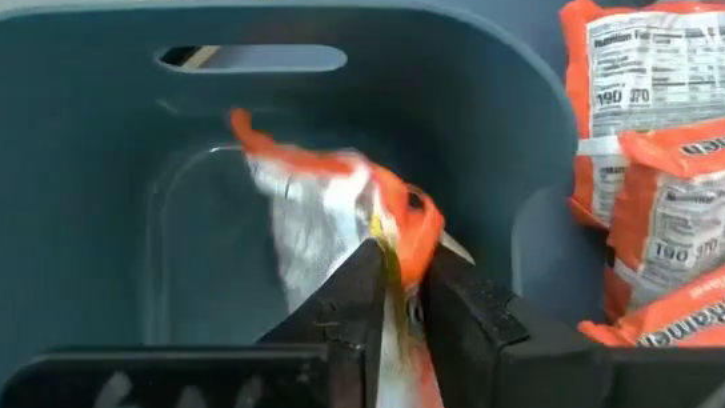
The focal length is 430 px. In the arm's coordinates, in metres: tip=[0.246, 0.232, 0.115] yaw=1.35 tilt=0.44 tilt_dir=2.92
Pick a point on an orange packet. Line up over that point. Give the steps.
Orange packet: pixel (700, 199)
Where the gripper would land: (402, 256)
Error right in the picture: about 0.115 m
Error up in the picture: about 0.017 m
Picture right, in the arm's axes = (cos(yaw), sin(yaw)) = (cos(1.35), sin(1.35)) = (0.219, 0.976)
Picture up, in the arm's axes = (-sin(yaw), cos(yaw)) = (-0.976, 0.219)
Move = error right * picture right + error up * picture up = 0.115 * (0.219, 0.976) + 0.017 * (-0.976, 0.219) = (0.009, 0.116) m
New position = tip + move = (0.246, 0.232) + (0.009, 0.116) = (0.255, 0.348) m
Distance to move = sqrt(0.009^2 + 0.116^2) = 0.116 m
Already lined up (within 0.02 m)? 0.116 >= 0.02, so no
